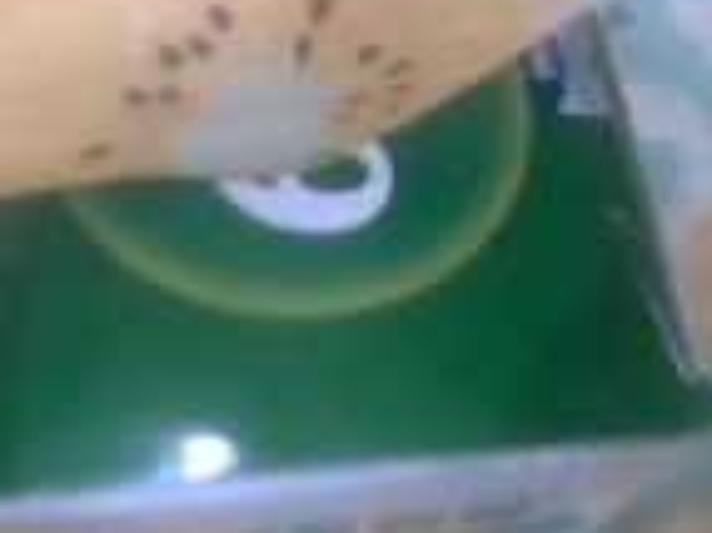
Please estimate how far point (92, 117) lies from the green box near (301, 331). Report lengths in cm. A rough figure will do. Approx. 4 cm
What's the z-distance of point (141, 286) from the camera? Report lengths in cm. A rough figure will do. Approx. 11 cm
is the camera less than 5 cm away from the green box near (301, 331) No
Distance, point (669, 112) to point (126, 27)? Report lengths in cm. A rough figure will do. Approx. 17 cm
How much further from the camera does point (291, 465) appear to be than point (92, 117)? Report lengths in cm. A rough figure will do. Approx. 3 cm
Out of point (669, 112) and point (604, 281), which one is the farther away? Point (669, 112)
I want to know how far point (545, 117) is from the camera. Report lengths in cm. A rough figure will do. Approx. 12 cm
